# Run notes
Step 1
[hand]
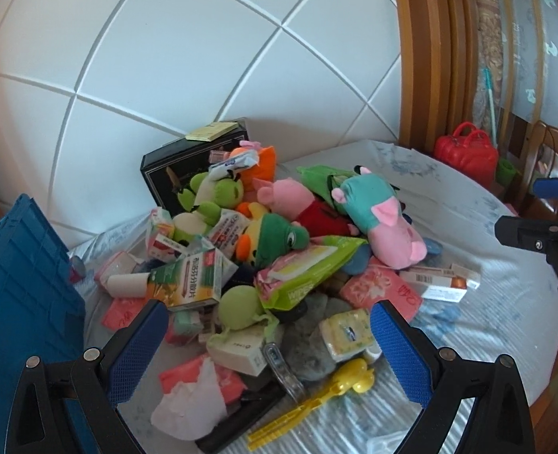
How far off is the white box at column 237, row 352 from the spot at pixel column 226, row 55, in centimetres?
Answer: That's roughly 68 cm.
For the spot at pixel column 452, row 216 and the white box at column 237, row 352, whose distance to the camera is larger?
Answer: The spot at pixel column 452, row 216 is the more distant one.
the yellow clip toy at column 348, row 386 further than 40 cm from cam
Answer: Nope.
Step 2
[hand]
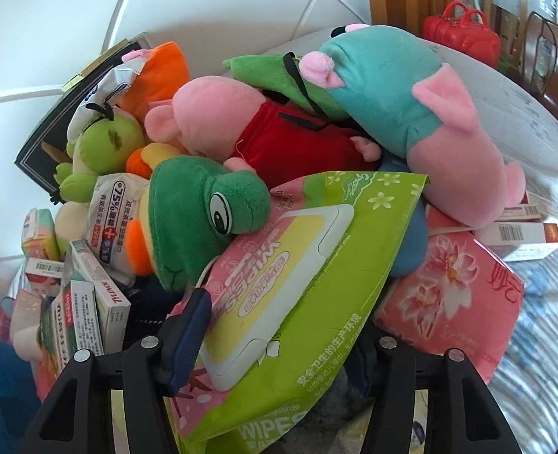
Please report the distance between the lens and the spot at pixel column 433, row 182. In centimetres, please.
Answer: 13 cm, roughly.
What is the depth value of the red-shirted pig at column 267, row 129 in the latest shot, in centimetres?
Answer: Estimated at 18 cm.
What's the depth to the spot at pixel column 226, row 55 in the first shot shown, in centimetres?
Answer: Roughly 54 cm from the viewpoint.
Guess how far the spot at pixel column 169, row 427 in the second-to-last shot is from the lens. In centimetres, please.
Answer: Roughly 22 cm from the viewpoint.
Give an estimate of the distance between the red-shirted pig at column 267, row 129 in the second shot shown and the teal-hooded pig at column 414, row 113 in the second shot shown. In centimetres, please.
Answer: Roughly 11 cm in a straight line.
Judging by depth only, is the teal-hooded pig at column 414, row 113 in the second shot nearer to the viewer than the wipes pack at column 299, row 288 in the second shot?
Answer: Nope.
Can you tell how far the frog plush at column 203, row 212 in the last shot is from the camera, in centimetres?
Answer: 14 cm from the camera.
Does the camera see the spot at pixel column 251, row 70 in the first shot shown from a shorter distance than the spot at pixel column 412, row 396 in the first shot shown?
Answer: Nope.
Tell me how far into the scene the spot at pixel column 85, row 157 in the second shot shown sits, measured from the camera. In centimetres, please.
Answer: Its depth is about 18 cm.
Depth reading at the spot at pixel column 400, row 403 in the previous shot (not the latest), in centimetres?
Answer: Estimated at 25 cm.
